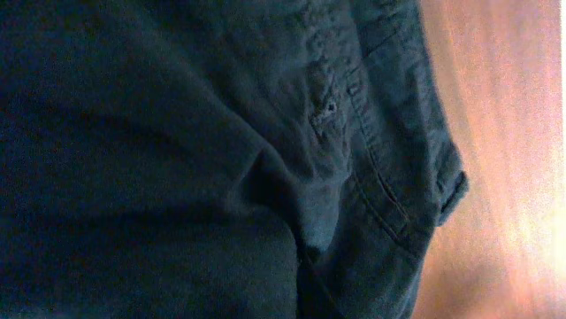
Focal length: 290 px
### How much distance separates the camera from the spot at pixel [502, 167] (centimetres)?
37.2 centimeters

### Between the spot at pixel [522, 267] and the spot at pixel [414, 58], which is nearer the lens?
The spot at pixel [414, 58]

### What distance separates the spot at pixel [485, 235] from the camera (centimetres)?
41.9 centimeters

### Which one is deeper in the image, the spot at pixel [487, 275] or the spot at pixel [535, 130]?
The spot at pixel [487, 275]

### Kindly provide the distance between the spot at pixel [522, 267] and the spot at pixel [485, 235]. (in centimetres)
18.1 centimeters

### What distance is the spot at pixel [439, 270] from the camera at (centimetres)?
40.8 centimeters

